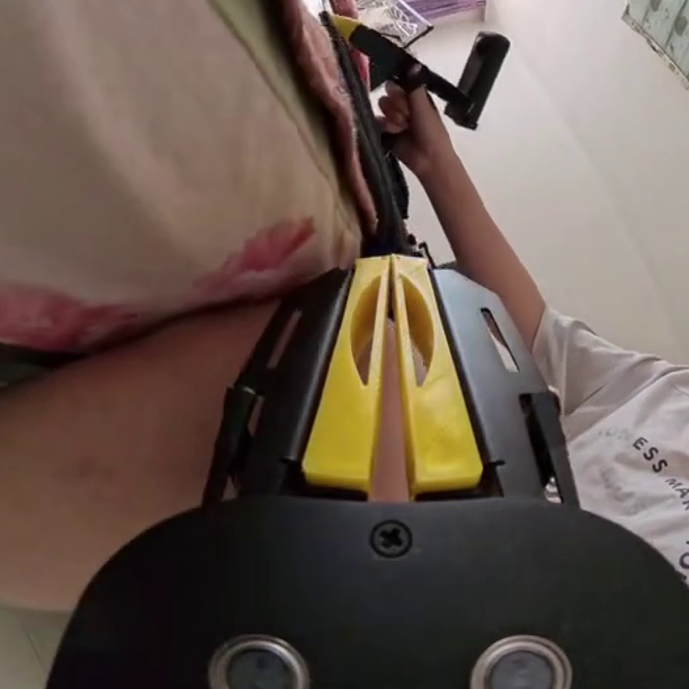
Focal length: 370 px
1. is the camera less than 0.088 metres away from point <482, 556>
yes
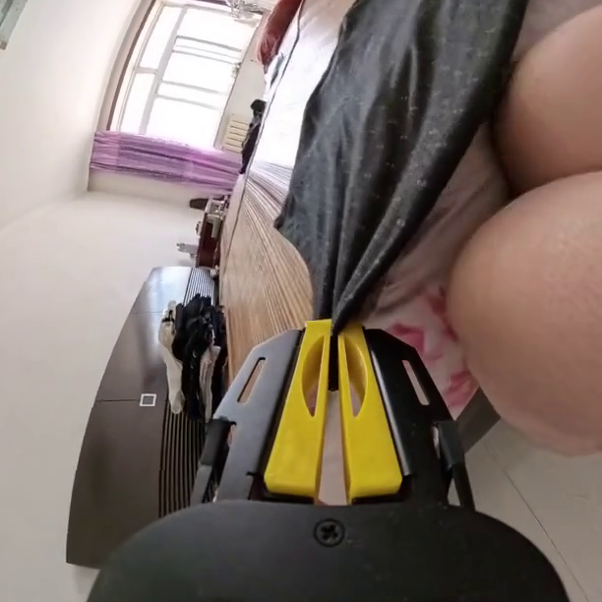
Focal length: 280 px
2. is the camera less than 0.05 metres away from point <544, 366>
no
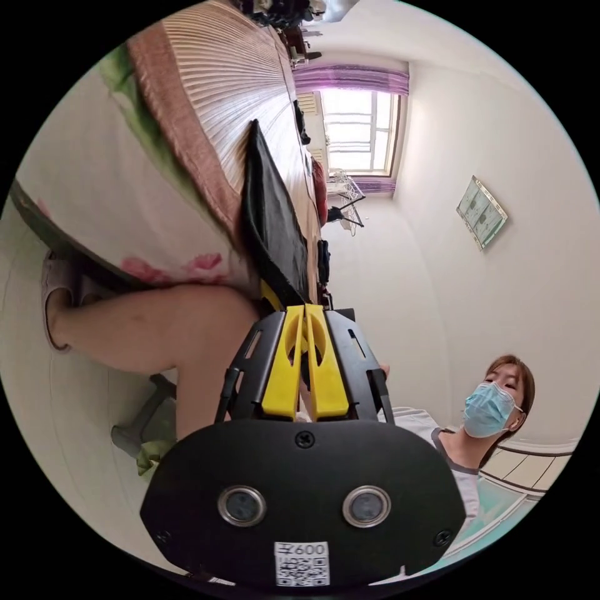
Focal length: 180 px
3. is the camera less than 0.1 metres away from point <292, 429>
yes
